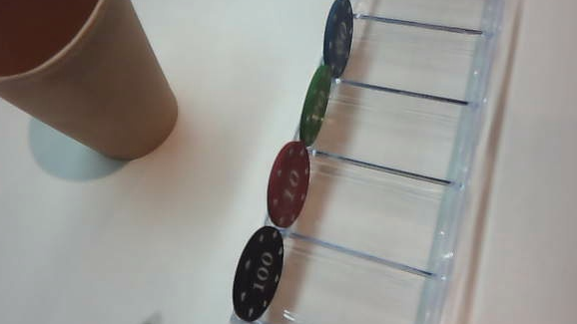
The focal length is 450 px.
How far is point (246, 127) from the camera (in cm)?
23.7
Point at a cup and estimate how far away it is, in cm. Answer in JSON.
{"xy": [39, 24], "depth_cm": 21.1}
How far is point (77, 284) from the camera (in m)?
0.22
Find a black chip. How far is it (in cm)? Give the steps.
Location: (259, 270)
Edges: (244, 319), (272, 227)
Apparent span = sqrt((272 - 244)^2 + (319 - 227)^2) = 96 px
Real span: about 3.7 cm
Distance from the camera = focal length * real span / apparent span = 450 * 3.7 / 96 = 17.3 cm
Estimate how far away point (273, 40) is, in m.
0.26
